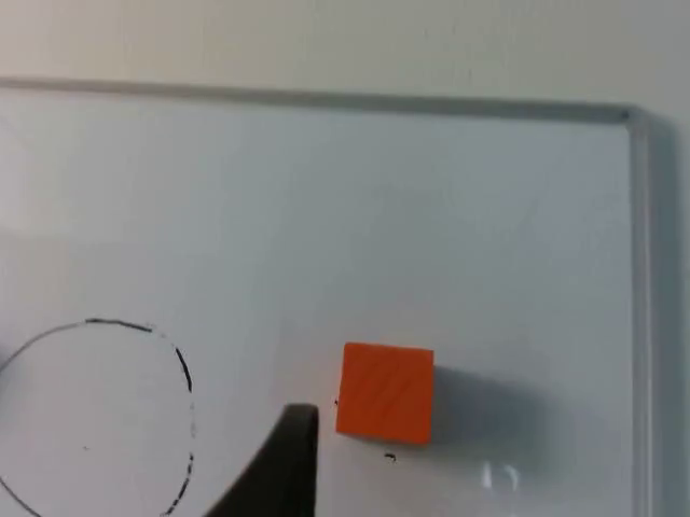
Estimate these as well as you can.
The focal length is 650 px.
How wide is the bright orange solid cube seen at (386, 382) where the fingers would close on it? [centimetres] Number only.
4.7
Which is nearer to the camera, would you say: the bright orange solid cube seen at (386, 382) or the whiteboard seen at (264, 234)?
bright orange solid cube
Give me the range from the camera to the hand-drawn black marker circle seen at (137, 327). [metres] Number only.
0.419
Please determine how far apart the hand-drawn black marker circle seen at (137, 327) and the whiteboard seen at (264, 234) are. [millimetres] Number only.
100
